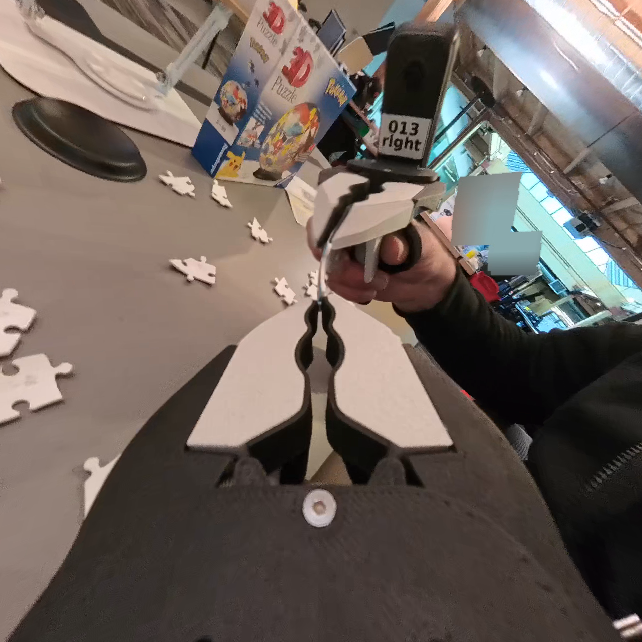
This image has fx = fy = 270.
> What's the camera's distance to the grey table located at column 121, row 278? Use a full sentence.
The distance from the camera to the grey table located at column 121, row 278 is 19.5 centimetres.
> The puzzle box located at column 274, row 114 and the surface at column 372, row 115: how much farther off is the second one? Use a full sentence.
Relative to the camera, the surface at column 372, row 115 is deeper than the puzzle box located at column 274, row 114 by 329.9 centimetres.
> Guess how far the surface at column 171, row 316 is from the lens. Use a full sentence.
The distance from the camera to the surface at column 171, row 316 is 20.4 centimetres.
